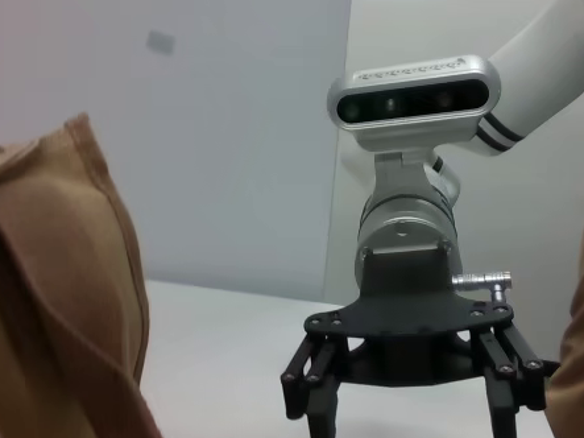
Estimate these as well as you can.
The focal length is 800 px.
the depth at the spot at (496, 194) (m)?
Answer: The camera is 2.174 metres from the spot at (496, 194).
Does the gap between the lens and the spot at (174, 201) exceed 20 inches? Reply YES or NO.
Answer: YES.
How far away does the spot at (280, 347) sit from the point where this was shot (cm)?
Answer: That's 77.3 centimetres.
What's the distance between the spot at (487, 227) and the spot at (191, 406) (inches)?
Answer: I'd say 66.3 inches.
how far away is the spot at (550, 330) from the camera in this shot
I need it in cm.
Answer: Estimated at 224.1 centimetres.
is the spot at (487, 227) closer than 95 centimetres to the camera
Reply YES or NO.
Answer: NO.
